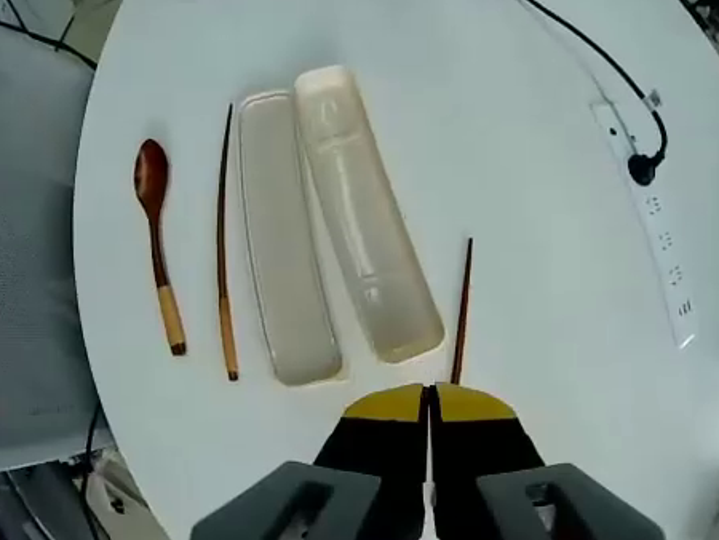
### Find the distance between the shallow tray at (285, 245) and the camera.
10.0 in.

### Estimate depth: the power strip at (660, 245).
9.9 in.

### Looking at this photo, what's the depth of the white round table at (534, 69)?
10.9 in.

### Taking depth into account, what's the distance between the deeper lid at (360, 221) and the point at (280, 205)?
2.6 in.

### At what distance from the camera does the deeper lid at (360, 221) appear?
9.9 in.

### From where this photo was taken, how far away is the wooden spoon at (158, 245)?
9.8 in.

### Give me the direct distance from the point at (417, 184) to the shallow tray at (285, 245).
4.5 in.

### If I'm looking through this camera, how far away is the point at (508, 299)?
9.8 in.

